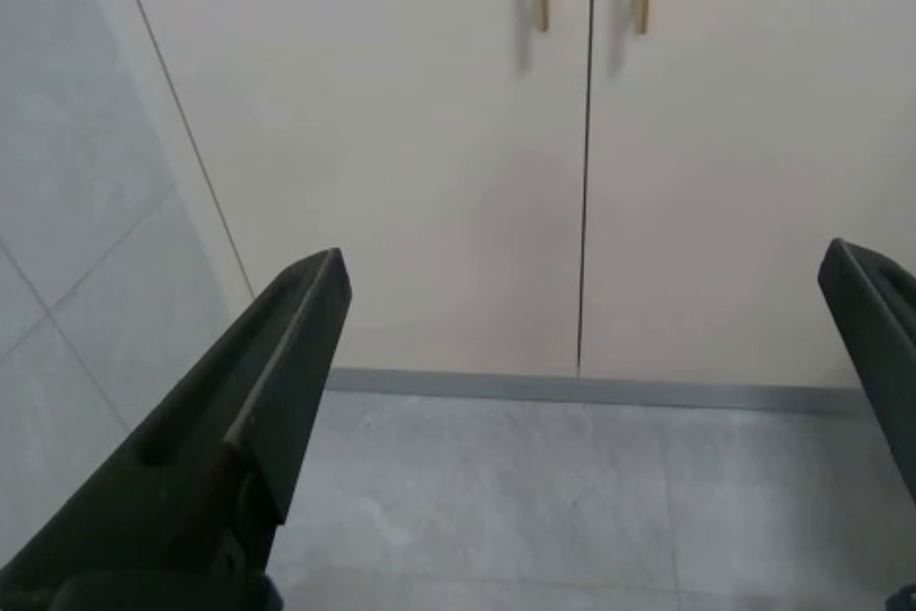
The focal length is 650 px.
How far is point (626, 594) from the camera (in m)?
0.782
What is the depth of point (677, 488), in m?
0.886
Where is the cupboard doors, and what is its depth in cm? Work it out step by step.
Pixel: (574, 130)
Endpoints: (197, 154), (584, 154)
Span in the image = 584 - 197 = 387 px
True span: about 39.9 cm
Depth = focal length * true span / span in the image = 650 * 39.9 / 387 = 67.0 cm
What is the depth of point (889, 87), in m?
0.585
